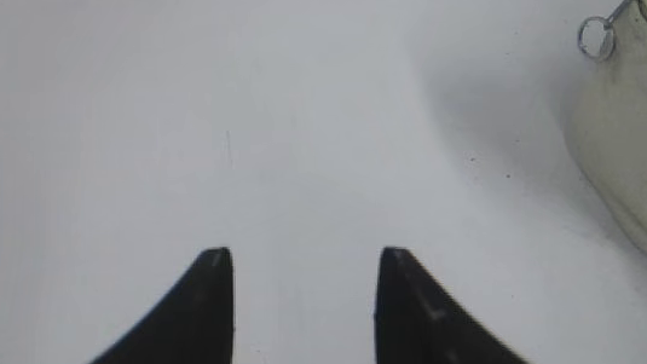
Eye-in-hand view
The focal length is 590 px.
remaining stroke from the fingertips to the bag located at [635, 127] = 25 cm
hand lateral shift for the bag located at [635, 127] = 21 cm right
